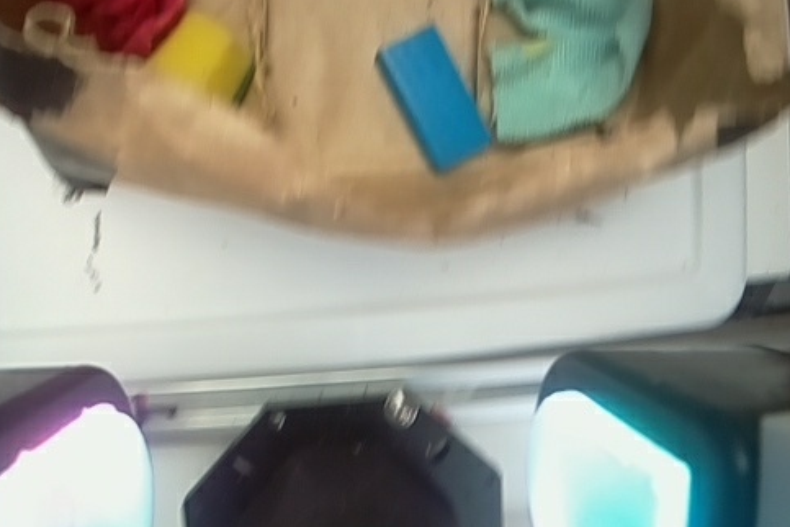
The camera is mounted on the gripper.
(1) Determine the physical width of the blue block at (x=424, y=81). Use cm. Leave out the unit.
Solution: 3.1
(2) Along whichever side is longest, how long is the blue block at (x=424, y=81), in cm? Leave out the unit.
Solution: 6.3
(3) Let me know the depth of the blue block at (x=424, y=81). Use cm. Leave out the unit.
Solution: 24.8
